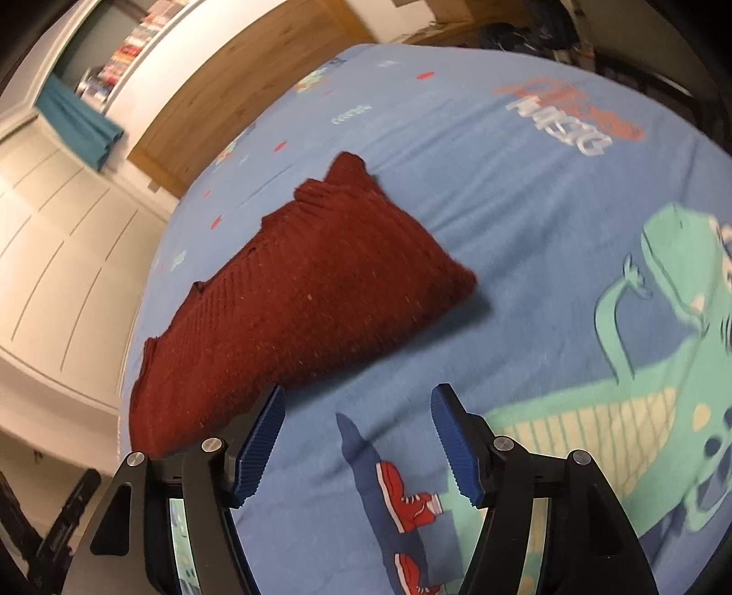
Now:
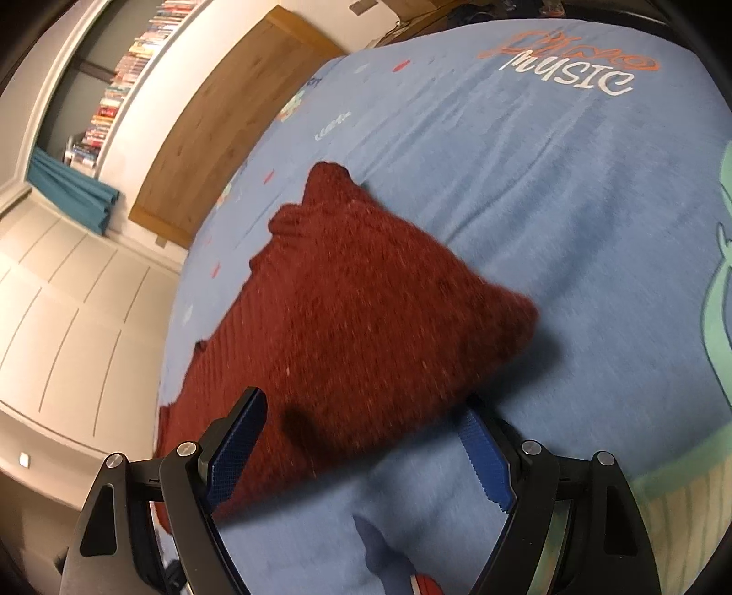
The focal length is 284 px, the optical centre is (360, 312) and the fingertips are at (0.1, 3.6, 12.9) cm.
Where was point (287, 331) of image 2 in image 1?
[311, 271]
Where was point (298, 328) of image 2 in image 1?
[320, 270]
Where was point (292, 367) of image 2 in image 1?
[313, 295]
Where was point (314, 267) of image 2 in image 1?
[335, 232]
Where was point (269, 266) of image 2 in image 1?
[287, 225]
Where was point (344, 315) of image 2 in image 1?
[357, 265]
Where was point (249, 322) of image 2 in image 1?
[268, 265]
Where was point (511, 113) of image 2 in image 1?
[501, 149]
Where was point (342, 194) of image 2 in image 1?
[362, 183]
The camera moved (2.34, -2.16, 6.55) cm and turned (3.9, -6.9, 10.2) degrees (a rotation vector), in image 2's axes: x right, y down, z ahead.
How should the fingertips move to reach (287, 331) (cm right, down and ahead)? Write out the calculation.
Same point in image 1: (311, 271)
Lens distortion: small
Corrected for the turn = (311, 271) rotated by (-3.9, 6.9, -10.2) degrees = (341, 297)
Parallax in x = 341 − 287 = 54 px
Pixels from centre = 341 − 360 = -19 px
Depth = (focal length × move right − pixels from centre × move ahead) ÷ parallax = (284 × 2.34 − (-19) × 6.55) ÷ 54 = (664.56 − (-124.45)) ÷ 54 = 789.01 ÷ 54 = 14.6 cm
Right of the camera = (x − centre x) × depth ÷ focal length = (287 − 360) × 14.6 ÷ 284 = -3.8 cm
Down from the camera = (y − centre y) × depth ÷ focal length = (331 − 312) × 14.6 ÷ 284 = 1.0 cm
Offset = (right, down, depth) − fingertips = (-3.8, 1.0, 14.6) − (0.1, 3.6, 12.9) = (-3.9, -2.6, 1.7) cm
Between the fingers? no
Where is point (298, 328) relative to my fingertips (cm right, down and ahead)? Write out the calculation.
Same point in image 1: (320, 270)
Lens distortion: small
Corrected for the turn = (320, 270) rotated by (-3.9, 6.9, -10.2) degrees = (349, 294)
Parallax in x = 349 − 298 = 51 px
Pixels from centre = 349 − 360 = -11 px
Depth = (focal length × move right − pixels from centre × move ahead) ÷ parallax = (284 × 2.34 − (-11) × 6.55) ÷ 51 = (664.56 − (-72.05)) ÷ 51 = 736.61 ÷ 51 = 14.4 cm
Right of the camera ≈ -3.3 cm
Down from the camera ≈ 0.9 cm
Offset = (right, down, depth) − fingertips = (-3.3, 0.9, 14.4) − (0.1, 3.6, 12.9) = (-3.4, -2.7, 1.5) cm
Between the fingers? no
